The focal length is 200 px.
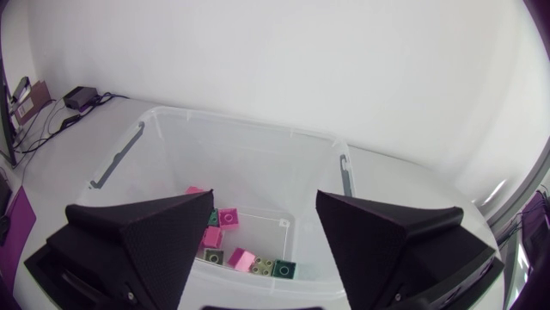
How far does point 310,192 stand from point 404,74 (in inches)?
13.90

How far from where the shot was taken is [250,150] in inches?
10.55

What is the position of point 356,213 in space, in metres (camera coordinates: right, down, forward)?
(0.035, 0.027, 0.069)

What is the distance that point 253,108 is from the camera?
1.748 ft

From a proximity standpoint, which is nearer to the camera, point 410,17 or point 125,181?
point 125,181

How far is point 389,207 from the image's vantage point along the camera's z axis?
0.061 m

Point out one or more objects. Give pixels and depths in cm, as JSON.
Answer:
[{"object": "container", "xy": [339, 173], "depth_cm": 21.6}, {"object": "bricks", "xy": [212, 237], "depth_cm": 26.7}]

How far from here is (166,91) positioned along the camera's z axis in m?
0.567

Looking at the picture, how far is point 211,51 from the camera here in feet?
1.462

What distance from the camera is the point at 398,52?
327 millimetres

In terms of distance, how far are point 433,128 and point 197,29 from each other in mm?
697

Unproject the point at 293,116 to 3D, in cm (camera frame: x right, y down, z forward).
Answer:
(7.0, -7.6, 51.7)

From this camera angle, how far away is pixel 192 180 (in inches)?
12.93

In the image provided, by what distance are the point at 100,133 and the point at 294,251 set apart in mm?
634

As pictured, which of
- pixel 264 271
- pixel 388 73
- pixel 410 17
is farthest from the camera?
pixel 388 73

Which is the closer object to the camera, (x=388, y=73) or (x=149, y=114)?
(x=149, y=114)

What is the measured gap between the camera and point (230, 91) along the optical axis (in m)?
0.513

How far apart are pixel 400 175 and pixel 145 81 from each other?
85.4cm
